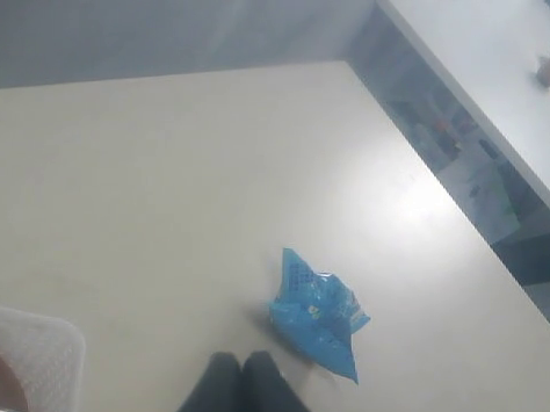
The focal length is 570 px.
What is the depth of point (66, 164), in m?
0.560
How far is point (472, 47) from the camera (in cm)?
142.2
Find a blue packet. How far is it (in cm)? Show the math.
Position in the image: (316, 312)
Edges: (299, 351), (341, 282)
Span in pixels = √((341 − 299)² + (351 − 282)²) = 81 px
True span ≈ 8.4 cm
Depth = focal length × true span ÷ span in pixels = 570 × 8.4 ÷ 81 = 59.1 cm
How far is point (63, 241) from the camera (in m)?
0.512
